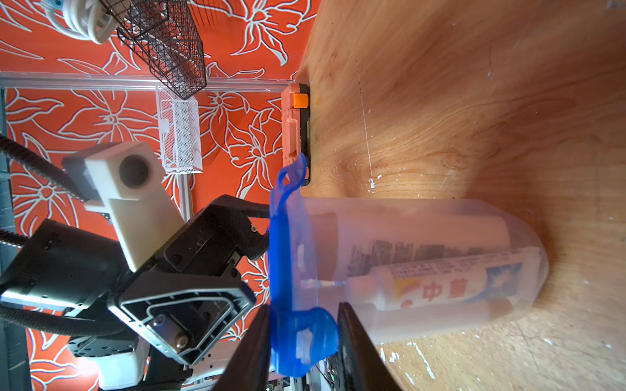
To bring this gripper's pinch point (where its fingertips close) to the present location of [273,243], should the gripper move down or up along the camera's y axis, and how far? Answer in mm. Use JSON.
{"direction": "up", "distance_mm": 30}

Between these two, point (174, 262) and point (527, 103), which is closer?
point (527, 103)

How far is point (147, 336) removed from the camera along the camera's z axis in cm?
13.6

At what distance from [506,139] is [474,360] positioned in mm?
153

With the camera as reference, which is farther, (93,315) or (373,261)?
(93,315)

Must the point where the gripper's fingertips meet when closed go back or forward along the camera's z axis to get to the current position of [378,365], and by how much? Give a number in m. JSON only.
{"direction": "back", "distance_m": 0.032}

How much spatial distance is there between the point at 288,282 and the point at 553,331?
0.150 m

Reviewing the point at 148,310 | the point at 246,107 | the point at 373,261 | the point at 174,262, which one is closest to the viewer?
the point at 373,261

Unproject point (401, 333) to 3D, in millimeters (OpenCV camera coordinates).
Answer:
(47, 66, 108)

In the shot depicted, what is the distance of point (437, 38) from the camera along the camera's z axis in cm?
17.9

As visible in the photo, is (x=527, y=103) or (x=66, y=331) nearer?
(x=527, y=103)

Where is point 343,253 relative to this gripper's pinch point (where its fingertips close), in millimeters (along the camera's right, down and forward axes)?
(17, -23, 10)

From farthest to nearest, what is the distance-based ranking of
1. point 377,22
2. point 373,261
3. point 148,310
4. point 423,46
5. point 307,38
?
point 307,38 → point 377,22 → point 423,46 → point 148,310 → point 373,261

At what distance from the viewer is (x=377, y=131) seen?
0.914 ft

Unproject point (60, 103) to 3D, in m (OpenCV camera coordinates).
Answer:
(-0.810, -0.267, 0.720)

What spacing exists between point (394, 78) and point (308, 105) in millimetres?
388

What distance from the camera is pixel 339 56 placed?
37.8 centimetres

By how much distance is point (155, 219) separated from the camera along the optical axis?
0.171 metres

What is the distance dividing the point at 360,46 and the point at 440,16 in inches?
5.89

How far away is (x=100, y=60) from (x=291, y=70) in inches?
22.71

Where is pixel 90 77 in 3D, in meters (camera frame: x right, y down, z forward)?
(-0.708, -0.346, 0.716)

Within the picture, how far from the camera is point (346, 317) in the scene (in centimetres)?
8.5

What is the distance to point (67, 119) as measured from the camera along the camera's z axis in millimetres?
725

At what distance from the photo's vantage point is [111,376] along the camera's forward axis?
298 millimetres

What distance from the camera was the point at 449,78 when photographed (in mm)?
172

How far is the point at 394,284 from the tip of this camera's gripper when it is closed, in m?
0.042

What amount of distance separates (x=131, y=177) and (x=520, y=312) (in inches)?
10.04
